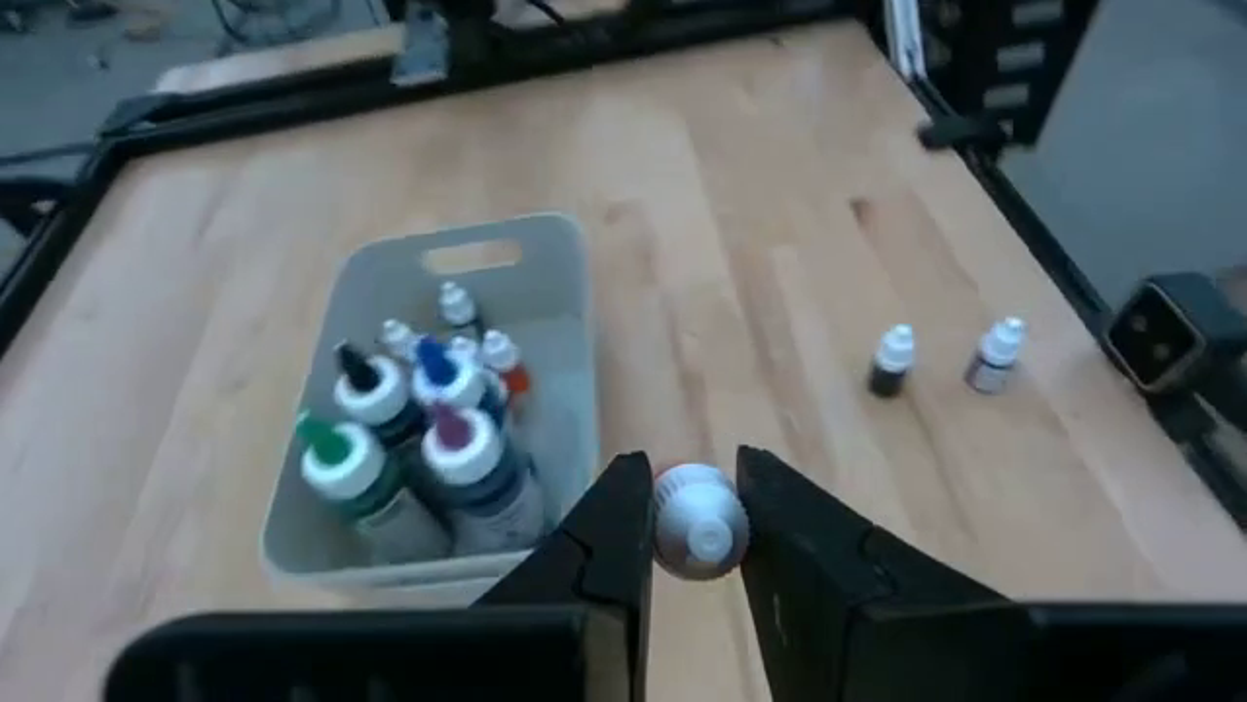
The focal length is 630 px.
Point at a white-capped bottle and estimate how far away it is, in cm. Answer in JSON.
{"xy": [698, 509], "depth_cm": 9.4}
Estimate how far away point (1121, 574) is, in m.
0.286
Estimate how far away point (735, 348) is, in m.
0.389
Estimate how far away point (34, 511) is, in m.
0.385
